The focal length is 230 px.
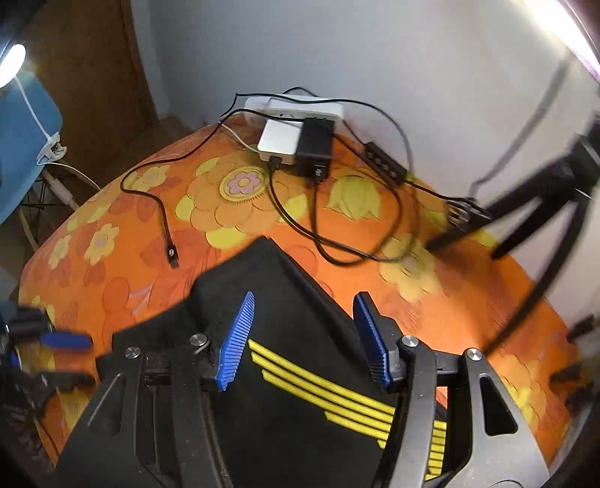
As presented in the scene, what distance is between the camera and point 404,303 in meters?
0.176

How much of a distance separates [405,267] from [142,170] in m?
0.383

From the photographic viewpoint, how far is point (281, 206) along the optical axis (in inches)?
8.93

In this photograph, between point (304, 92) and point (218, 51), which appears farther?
point (218, 51)

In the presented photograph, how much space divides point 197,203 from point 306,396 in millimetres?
219

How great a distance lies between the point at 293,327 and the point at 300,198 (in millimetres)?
137

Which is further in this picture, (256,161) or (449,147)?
(256,161)

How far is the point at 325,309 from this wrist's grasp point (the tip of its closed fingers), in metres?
0.037

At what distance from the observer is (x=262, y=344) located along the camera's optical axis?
0.476 ft

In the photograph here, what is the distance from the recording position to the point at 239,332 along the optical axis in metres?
0.089

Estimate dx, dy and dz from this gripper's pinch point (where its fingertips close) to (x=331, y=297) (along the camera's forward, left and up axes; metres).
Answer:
(0.050, -0.021, -0.008)

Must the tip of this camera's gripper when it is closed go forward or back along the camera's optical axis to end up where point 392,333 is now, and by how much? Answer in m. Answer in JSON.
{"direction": "back", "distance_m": 0.049}

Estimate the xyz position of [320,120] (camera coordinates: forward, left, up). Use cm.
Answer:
(24.6, -2.1, 14.0)

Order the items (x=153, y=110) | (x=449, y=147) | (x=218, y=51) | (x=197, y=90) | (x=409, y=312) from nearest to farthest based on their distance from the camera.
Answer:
(x=409, y=312), (x=449, y=147), (x=218, y=51), (x=197, y=90), (x=153, y=110)

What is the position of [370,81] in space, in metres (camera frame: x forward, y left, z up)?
(0.228, -0.083, 0.195)

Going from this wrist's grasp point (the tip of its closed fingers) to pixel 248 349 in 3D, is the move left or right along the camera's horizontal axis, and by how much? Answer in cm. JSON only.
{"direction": "left", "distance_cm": 3.8}

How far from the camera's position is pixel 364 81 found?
23.5 centimetres

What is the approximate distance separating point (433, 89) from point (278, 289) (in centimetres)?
24.8

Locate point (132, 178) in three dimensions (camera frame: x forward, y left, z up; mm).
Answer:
(282, 266, 97)

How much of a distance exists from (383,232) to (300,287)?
0.338 ft

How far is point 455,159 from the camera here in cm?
20.8

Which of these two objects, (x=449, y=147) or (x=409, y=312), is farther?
(x=449, y=147)

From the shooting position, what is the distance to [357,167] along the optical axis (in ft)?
0.906

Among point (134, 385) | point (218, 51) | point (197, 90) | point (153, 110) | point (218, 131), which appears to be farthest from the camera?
point (153, 110)

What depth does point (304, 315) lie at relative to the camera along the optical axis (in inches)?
6.20

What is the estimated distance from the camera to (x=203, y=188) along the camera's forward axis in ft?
0.839

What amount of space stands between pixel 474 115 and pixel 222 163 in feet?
1.000
